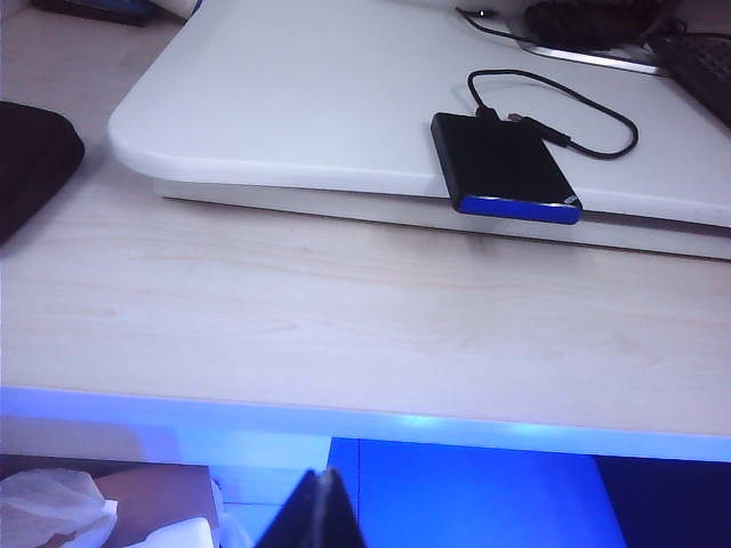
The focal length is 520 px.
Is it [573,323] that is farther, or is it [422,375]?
[573,323]

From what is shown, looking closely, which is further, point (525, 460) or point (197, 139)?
point (525, 460)

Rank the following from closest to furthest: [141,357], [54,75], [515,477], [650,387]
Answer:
[141,357] → [650,387] → [54,75] → [515,477]

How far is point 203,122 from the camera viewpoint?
35.0 cm

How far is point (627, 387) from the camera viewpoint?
0.311 metres

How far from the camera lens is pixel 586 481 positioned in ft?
3.619

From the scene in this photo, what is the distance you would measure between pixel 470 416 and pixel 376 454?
84.5 cm

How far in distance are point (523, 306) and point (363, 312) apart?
0.363ft

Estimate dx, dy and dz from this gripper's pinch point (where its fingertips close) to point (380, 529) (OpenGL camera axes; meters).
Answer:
(0.019, -0.415, -0.834)

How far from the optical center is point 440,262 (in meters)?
0.371

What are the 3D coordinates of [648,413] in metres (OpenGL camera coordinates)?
(0.156, -0.079, -0.298)

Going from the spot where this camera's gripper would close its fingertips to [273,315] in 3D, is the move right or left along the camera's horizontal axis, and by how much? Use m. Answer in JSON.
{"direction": "left", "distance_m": 0.051}

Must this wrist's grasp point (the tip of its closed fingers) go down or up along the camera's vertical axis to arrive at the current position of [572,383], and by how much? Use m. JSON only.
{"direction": "down", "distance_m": 0.026}

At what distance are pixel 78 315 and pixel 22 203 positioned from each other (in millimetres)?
94

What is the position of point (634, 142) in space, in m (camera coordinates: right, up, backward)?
(0.216, 0.111, -0.434)

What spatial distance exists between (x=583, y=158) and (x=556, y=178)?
0.255 ft

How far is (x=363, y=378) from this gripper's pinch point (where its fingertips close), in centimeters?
19.1

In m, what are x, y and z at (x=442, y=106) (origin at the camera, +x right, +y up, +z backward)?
(0.057, 0.142, -0.436)

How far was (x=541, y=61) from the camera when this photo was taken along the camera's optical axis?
581mm

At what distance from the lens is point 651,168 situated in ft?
1.336

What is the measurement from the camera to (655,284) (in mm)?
390

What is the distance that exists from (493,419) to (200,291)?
7.27 inches

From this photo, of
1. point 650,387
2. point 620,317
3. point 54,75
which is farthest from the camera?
point 54,75

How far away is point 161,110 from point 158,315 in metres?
0.150

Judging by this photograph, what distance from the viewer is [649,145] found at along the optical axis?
17.38 inches

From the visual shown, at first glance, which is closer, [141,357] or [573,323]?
[141,357]

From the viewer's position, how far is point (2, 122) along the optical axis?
35.7cm
